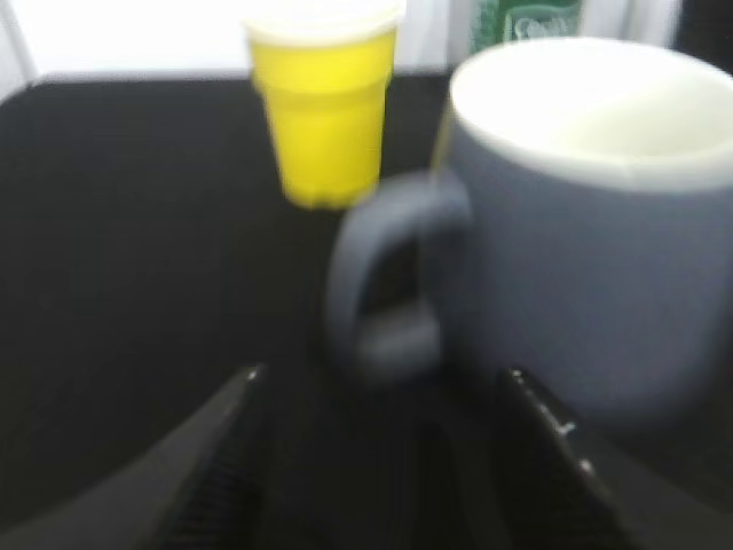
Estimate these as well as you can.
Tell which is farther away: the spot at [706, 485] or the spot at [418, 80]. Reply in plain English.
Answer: The spot at [418, 80].
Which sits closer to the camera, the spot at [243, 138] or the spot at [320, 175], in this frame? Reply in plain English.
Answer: That would be the spot at [320, 175].
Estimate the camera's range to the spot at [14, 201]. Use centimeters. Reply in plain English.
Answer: 25.3 cm from the camera.
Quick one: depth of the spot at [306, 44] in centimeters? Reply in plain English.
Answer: 19.7 cm from the camera.
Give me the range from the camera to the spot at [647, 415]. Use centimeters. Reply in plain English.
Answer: Approximately 15.0 cm.
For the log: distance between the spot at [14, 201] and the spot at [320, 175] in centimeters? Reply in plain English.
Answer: 13.8 cm or so.
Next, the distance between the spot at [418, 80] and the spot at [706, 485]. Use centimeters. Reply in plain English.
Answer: It's about 27.0 cm.
